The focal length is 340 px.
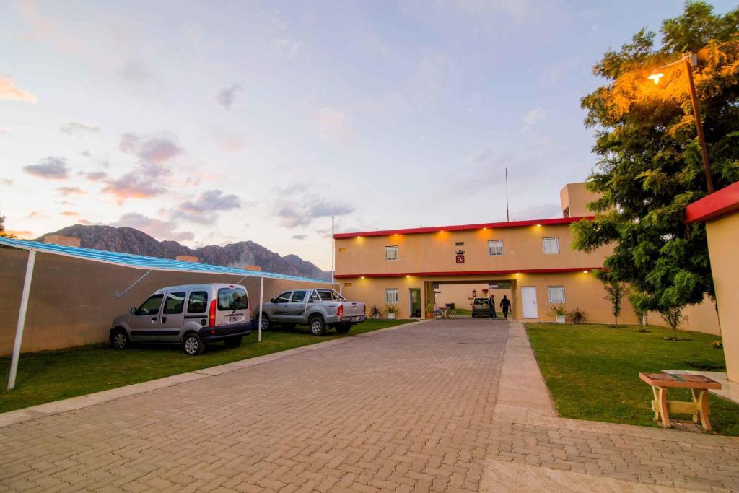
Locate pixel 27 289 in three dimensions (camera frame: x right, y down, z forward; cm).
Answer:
(-628, 78, 627)

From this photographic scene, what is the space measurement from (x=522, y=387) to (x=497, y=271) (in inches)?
719

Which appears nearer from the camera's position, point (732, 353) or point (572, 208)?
point (732, 353)

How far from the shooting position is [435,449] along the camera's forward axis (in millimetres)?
3678

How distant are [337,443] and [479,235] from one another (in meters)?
22.3

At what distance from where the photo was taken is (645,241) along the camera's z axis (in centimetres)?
809

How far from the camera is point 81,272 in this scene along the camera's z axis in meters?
11.1

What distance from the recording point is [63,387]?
6.25 m

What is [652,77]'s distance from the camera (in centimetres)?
688

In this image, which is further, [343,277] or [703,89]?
[343,277]

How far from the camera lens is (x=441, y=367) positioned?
8023 mm

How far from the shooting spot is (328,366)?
8203 millimetres

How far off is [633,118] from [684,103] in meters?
0.99

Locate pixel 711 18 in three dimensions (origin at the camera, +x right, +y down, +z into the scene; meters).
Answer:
(8.01, -5.35, 8.01)

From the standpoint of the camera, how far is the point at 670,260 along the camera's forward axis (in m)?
7.66

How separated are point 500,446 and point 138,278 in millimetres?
13773

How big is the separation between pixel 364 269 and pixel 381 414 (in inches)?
861

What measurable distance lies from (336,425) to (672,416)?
4.69 metres

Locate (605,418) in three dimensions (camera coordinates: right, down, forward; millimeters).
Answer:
(3152, 2298, 4570)

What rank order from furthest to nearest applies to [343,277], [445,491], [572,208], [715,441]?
[572,208], [343,277], [715,441], [445,491]

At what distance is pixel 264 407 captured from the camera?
514cm

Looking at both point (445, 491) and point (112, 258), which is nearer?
point (445, 491)

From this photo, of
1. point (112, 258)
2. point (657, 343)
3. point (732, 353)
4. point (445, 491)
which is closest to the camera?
point (445, 491)
